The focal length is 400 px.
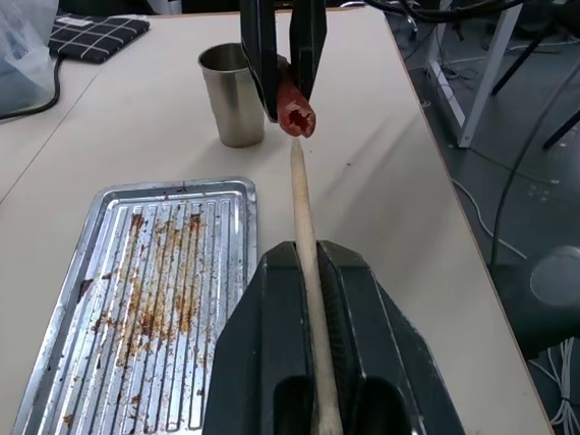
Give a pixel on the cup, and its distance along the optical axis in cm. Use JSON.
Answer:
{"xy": [232, 92], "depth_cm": 36.4}

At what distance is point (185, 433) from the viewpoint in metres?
0.206

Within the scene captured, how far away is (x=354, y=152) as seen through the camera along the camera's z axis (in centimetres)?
39.2

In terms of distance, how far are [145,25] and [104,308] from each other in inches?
21.68

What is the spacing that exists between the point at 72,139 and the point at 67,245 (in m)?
0.171

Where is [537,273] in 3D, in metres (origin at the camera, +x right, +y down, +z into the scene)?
(0.261, 0.059, 0.425)

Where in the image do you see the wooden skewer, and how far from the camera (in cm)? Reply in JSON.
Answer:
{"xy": [305, 251], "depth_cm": 9.0}

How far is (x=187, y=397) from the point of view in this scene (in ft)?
0.726

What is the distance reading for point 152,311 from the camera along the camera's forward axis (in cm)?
26.3

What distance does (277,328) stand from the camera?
2.48 inches

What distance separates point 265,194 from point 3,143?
31.7 cm

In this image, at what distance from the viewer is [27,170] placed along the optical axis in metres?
0.396

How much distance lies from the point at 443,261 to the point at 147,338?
0.213 meters

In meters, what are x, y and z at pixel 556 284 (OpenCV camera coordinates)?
(0.265, 0.067, 0.402)

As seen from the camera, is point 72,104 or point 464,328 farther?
point 72,104

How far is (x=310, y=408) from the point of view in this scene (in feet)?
0.195

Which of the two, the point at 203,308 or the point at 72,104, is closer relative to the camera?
the point at 203,308

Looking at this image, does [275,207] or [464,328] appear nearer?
[464,328]

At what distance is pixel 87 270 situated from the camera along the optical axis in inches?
11.39
